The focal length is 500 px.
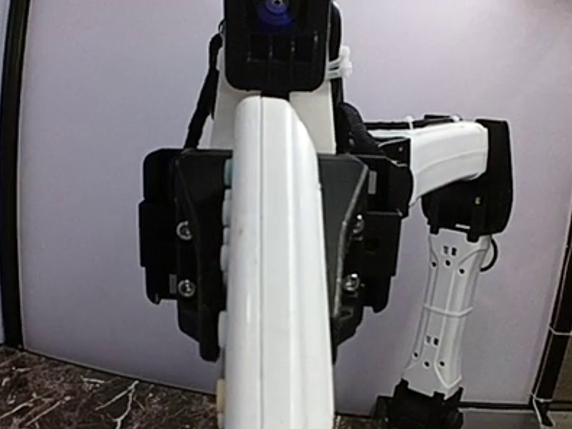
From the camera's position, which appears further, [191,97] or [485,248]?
[191,97]

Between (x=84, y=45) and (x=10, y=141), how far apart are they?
232mm

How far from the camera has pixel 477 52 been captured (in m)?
0.71

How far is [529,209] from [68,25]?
33.82 inches

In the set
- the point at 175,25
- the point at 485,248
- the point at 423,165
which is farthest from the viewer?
the point at 175,25

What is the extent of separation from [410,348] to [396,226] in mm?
655

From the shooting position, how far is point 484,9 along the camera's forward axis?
0.70 metres

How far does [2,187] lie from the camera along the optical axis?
84.8 centimetres

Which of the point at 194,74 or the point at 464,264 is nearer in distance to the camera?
the point at 464,264

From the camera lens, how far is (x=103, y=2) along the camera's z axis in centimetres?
78.9

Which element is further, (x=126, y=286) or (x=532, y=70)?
(x=126, y=286)

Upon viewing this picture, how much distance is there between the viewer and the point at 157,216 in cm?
19.4

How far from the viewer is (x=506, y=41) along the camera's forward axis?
69.9 cm

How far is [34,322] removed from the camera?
912 millimetres

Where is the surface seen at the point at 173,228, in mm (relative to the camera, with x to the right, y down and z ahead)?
(-45, 5, 194)

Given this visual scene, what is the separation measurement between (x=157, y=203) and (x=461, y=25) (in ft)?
2.21

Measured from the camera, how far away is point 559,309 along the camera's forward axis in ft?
2.40

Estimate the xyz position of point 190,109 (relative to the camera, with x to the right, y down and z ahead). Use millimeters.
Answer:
(-157, -173, 795)

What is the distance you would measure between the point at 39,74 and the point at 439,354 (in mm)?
818

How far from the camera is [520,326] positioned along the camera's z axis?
2.504 feet

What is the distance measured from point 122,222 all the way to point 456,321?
0.59m

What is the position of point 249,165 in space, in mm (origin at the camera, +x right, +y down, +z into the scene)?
(-8, -11, 109)

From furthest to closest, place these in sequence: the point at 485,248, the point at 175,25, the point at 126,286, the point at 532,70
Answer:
the point at 126,286 → the point at 175,25 → the point at 532,70 → the point at 485,248
